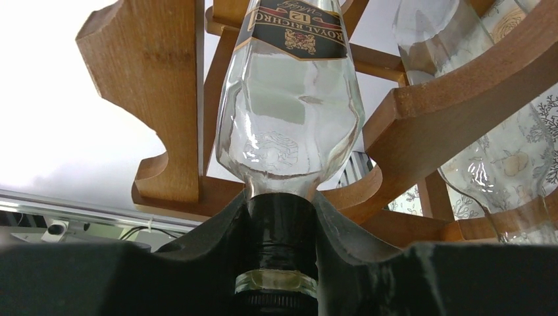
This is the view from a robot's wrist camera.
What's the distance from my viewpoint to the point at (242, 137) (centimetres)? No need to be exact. 12 cm
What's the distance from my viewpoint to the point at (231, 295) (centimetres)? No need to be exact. 9 cm
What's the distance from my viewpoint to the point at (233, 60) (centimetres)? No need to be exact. 13 cm
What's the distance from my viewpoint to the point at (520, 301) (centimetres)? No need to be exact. 3 cm
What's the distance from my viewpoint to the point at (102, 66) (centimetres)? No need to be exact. 10 cm
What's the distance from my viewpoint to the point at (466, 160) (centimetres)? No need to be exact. 20 cm
